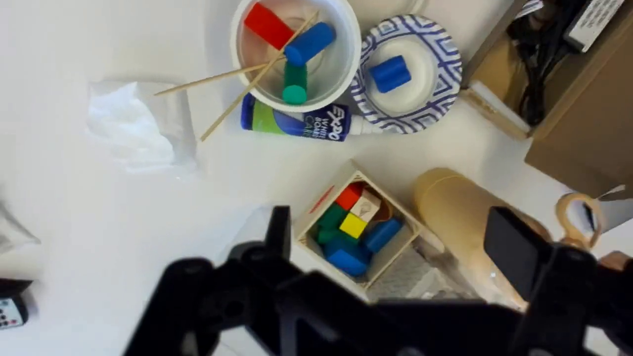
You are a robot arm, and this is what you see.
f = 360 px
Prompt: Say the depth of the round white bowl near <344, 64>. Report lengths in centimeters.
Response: 46.5

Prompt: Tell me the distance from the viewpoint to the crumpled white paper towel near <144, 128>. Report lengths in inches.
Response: 19.5

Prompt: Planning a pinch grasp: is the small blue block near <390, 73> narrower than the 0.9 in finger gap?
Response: No.

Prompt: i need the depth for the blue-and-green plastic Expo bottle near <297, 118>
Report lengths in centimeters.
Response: 47.5

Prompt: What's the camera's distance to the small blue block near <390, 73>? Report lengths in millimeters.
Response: 488

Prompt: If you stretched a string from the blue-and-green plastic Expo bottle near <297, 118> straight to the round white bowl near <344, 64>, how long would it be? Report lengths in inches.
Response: 3.6

